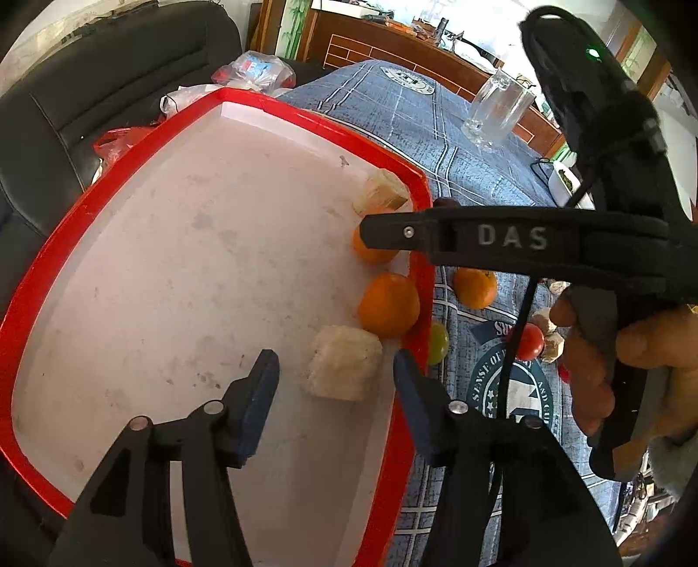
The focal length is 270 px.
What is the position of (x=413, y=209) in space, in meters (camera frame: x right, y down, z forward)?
(0.064, -0.064, 0.210)

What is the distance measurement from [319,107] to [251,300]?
0.784ft

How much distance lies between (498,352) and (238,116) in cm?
29.3

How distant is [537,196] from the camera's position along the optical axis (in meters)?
0.362

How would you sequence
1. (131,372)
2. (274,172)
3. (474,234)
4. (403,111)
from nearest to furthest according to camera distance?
(474,234)
(131,372)
(274,172)
(403,111)

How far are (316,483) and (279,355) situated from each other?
2.67 inches

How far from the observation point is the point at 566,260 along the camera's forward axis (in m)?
0.048

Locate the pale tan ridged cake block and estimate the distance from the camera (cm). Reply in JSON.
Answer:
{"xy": [345, 364], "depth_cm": 11.2}

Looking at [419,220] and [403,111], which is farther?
[403,111]

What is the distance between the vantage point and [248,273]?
142 millimetres

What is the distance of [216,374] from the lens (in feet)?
0.370

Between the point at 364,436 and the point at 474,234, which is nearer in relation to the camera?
the point at 474,234

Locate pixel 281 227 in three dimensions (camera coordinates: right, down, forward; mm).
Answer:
(-34, -37, 164)

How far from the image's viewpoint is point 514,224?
0.056m

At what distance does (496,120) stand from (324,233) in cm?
39.3

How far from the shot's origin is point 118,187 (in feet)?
0.378

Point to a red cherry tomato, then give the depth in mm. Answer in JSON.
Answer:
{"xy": [530, 343], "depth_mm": 167}

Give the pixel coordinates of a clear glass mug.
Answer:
[497, 116]

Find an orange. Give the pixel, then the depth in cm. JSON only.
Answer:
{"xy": [388, 304], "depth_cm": 13.6}

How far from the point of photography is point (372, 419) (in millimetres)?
127

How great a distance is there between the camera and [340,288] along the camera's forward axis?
0.159 m

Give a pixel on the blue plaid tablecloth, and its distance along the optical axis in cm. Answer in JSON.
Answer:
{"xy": [436, 131], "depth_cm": 34.0}

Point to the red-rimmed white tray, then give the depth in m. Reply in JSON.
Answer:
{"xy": [218, 94], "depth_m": 0.169}
